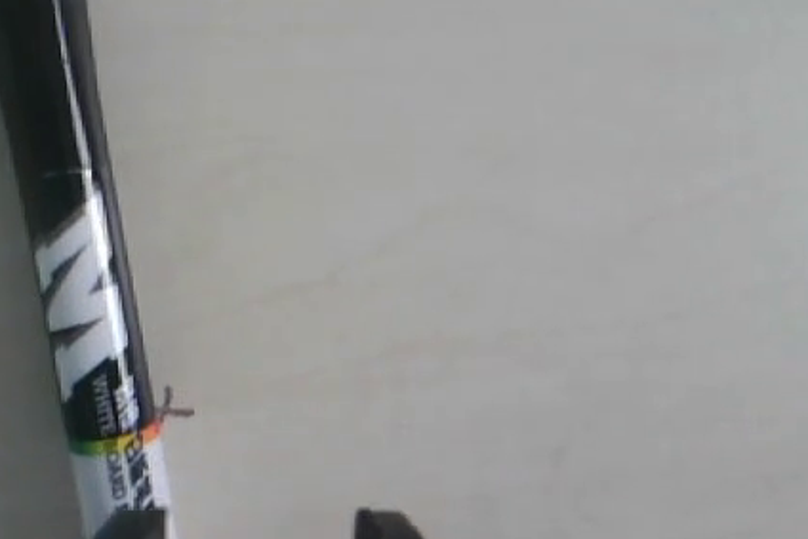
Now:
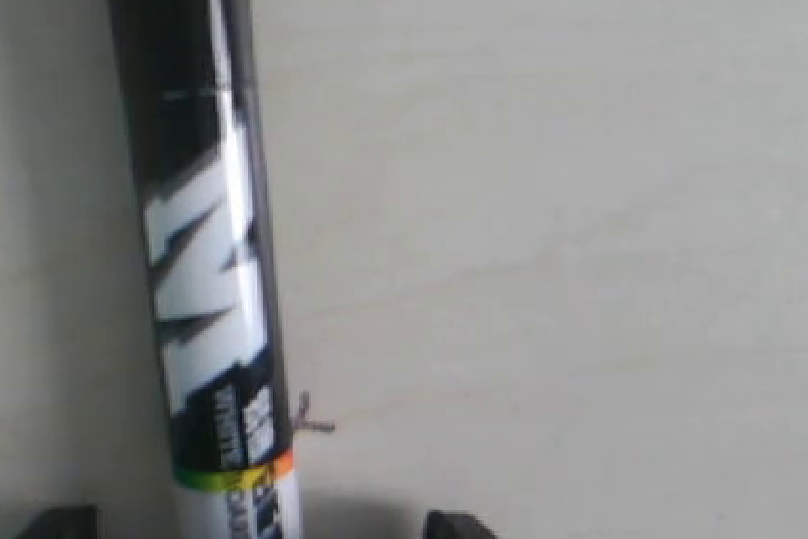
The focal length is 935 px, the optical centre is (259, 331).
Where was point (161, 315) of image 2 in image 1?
[51, 328]
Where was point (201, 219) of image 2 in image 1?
[74, 258]
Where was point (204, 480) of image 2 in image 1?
[90, 447]
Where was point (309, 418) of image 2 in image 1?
[173, 406]
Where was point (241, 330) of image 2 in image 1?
[109, 334]
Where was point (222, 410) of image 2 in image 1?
[99, 393]
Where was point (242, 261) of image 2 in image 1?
[106, 285]
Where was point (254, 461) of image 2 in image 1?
[125, 430]
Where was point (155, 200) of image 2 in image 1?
[41, 247]
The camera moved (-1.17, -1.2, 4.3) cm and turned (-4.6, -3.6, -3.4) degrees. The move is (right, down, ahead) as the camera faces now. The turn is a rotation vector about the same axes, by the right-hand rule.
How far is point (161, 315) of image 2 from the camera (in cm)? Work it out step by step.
In image 1: (51, 328)
Lens distortion: small
With the camera's turn undone = (51, 328) rotated by (4.6, 3.6, 3.4) degrees = (114, 243)
Shift in y = 243 - 315 = -72 px
Pixels from centre = 243 - 331 = -88 px
Depth = (focal length * move down - pixels from centre * move ahead) / shift = (935 * (-1.2) - (-88) * 4.3) / (-72) = (-1122 - (-378.4)) / (-72) = -743.6 / (-72) = 10.3 cm
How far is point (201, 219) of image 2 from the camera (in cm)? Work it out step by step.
In image 1: (74, 258)
Lens distortion: small
With the camera's turn undone = (74, 258) rotated by (4.6, 3.6, 3.4) degrees = (140, 174)
Shift in x = 140 - 201 = -61 px
Pixels from centre = 140 - 259 = -119 px
Depth = (focal length * move right - pixels from centre * move ahead) / shift = (935 * (-1.17) - (-119) * 4.3) / (-61) = (-1093.95 - (-511.7)) / (-61) = -582.25 / (-61) = 9.5 cm
